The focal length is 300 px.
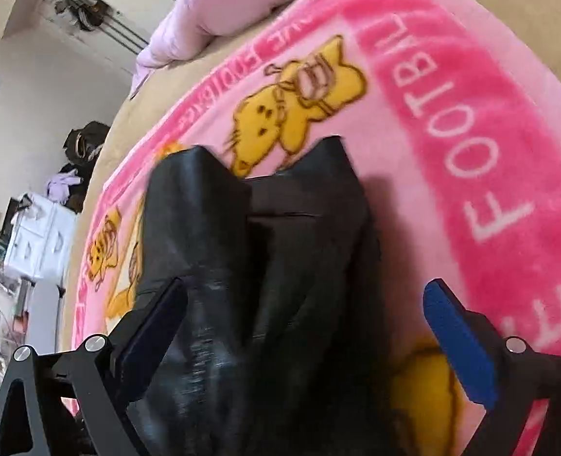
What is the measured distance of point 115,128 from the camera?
1.373m

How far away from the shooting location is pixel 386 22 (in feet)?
1.004

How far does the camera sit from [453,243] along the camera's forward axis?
0.186 meters

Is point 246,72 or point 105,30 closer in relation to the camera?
point 246,72

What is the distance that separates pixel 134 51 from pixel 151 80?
2041 millimetres

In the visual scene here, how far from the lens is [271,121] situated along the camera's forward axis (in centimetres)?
39.1

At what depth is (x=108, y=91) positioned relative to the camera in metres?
2.955

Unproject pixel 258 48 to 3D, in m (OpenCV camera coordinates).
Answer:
(-0.047, -0.330, 0.483)

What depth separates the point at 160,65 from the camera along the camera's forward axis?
3.528 ft

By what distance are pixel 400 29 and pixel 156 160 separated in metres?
0.552

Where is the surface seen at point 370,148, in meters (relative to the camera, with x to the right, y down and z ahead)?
(0.084, -0.074, 0.265)

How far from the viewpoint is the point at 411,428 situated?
15.3cm

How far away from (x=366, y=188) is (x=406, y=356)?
14.5 cm

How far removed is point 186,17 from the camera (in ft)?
2.045

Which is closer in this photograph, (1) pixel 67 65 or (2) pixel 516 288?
(2) pixel 516 288

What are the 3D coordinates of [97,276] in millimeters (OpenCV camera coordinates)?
(-483, 138, 677)

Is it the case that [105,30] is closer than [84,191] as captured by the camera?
No

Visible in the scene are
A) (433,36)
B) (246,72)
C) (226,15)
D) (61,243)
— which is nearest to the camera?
(433,36)

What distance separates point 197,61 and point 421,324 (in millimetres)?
955

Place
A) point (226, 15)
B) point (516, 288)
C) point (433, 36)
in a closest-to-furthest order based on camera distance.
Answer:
1. point (516, 288)
2. point (433, 36)
3. point (226, 15)

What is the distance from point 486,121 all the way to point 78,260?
4.048 feet

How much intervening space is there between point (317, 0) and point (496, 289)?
0.552 metres

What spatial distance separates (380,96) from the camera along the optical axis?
27.6 cm
